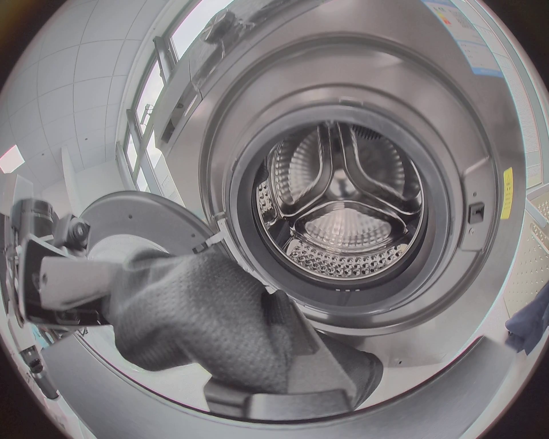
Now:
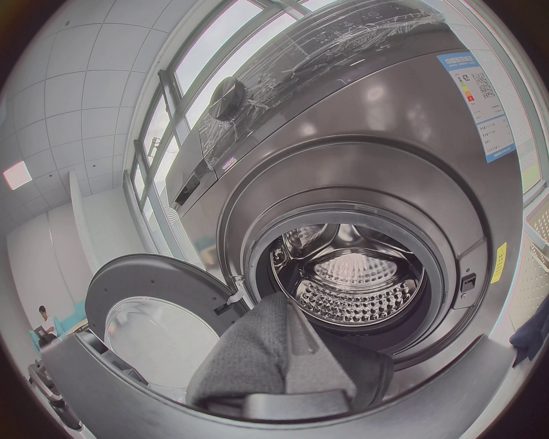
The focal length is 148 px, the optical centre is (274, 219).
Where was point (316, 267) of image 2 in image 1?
[307, 225]
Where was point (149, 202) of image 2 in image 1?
[142, 173]
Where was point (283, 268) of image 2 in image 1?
[273, 225]
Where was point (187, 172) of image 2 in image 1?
[174, 102]
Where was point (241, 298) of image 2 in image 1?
[222, 240]
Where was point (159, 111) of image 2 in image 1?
[153, 77]
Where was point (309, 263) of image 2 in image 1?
[299, 220]
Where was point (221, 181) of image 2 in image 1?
[206, 99]
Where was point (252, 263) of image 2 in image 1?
[233, 190]
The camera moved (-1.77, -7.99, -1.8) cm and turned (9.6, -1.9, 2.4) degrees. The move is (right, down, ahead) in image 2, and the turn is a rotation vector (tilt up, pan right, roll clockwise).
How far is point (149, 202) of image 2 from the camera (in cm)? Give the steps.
Match in image 1: (142, 173)
Lens distortion: too large to triangulate
Depth ≈ 217.0 cm
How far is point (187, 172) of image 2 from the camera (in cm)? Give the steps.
Match in image 1: (174, 102)
Lens distortion: too large to triangulate
Depth ≈ 24.5 cm
